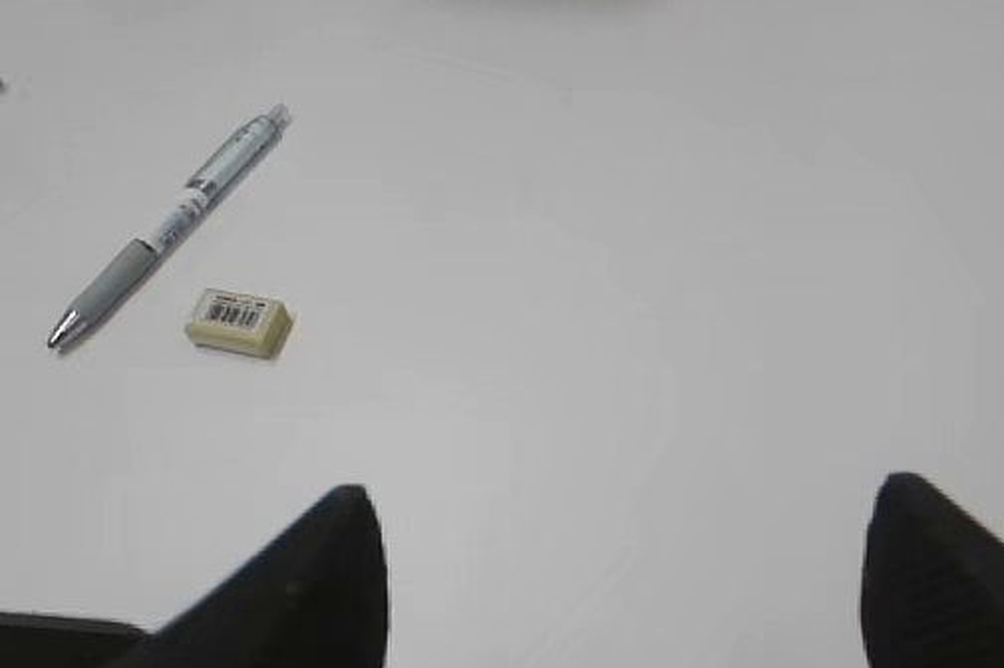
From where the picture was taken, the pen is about 41.1 cm away.
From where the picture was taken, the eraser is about 38.1 cm away.
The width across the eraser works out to 2.3 cm.
